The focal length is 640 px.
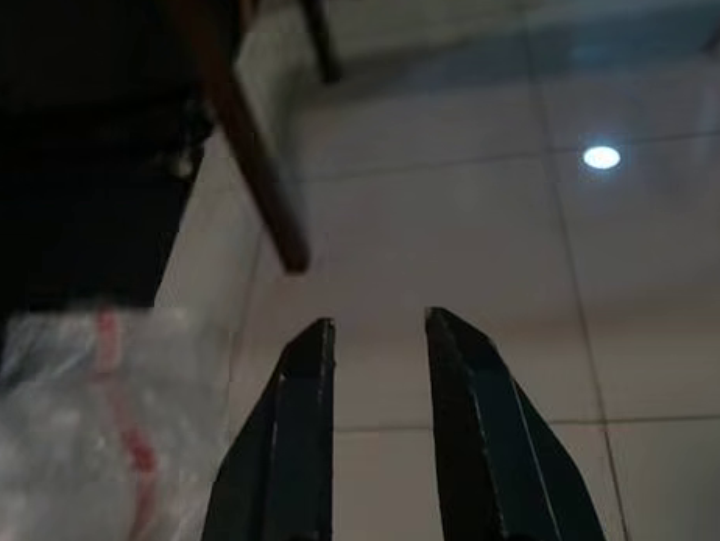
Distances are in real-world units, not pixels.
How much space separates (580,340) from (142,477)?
0.622 m

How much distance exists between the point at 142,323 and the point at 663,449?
2.591 feet

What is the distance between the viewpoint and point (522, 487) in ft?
0.235

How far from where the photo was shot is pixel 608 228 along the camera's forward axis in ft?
3.428

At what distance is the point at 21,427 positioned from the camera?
2.350 feet

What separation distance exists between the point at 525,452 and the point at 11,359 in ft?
3.676

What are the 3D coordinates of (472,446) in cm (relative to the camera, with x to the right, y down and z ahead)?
(1.4, 2.2, 8.0)

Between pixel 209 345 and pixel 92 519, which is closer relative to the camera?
pixel 92 519

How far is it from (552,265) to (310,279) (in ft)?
1.306

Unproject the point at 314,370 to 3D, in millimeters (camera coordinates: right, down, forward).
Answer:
(-6, 14, 88)

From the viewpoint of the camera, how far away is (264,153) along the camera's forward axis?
0.936 metres

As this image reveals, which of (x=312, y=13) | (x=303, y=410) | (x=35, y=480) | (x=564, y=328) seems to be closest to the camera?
(x=303, y=410)

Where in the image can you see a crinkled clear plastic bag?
[64,459]

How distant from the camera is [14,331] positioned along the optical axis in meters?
1.062

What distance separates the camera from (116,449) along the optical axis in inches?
30.62

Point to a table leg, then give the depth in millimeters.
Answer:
[226, 116], 859 millimeters

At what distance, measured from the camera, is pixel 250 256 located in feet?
3.825

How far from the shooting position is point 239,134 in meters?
0.885

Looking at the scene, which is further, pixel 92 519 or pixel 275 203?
pixel 275 203
